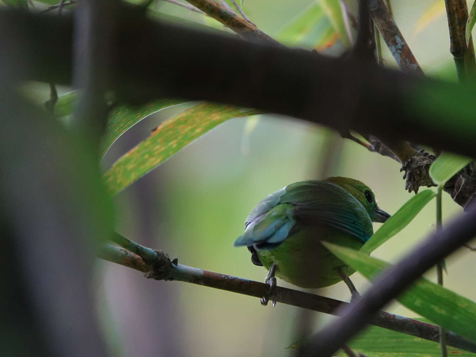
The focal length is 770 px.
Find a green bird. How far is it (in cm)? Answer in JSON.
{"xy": [306, 228], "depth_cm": 43.5}
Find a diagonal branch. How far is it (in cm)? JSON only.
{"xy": [260, 289], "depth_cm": 36.4}
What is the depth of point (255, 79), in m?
0.198
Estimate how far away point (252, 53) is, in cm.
20.0
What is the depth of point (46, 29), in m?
0.205
